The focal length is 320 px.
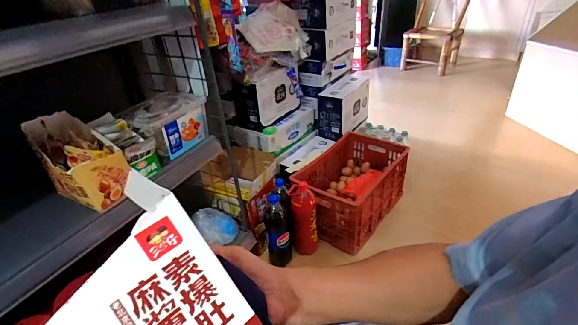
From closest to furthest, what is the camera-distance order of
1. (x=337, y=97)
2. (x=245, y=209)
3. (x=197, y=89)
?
(x=197, y=89), (x=245, y=209), (x=337, y=97)

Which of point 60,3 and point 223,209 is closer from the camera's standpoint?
point 60,3

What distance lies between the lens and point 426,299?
349 mm

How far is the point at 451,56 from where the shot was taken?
220.0 centimetres

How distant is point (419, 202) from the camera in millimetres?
1357

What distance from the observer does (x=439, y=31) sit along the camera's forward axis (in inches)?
82.40

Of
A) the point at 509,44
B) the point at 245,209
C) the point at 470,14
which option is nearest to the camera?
the point at 245,209

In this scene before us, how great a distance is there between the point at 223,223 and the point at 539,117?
153.3 cm

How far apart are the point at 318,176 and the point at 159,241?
1203mm

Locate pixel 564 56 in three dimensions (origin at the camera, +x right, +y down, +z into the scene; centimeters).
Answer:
(105.1, -40.7, 121.8)

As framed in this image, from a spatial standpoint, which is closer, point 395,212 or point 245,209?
point 245,209

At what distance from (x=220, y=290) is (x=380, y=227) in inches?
43.20

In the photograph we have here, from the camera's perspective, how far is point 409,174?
1.466m

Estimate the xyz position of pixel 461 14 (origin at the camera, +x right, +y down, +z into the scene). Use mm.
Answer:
(1104, -948, 2037)

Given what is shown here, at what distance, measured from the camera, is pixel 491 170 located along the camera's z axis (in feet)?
4.776

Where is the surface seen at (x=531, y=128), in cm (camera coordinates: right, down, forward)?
(123.9, -17.5, 162.7)

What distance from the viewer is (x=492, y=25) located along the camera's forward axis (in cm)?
210.6

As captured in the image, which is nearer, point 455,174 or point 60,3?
point 60,3

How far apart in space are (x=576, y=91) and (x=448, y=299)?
1402mm

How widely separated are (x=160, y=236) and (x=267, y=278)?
157 mm

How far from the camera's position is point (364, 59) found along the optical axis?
2.415 m

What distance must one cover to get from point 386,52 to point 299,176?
163.8 centimetres

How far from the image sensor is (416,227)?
49.73 inches
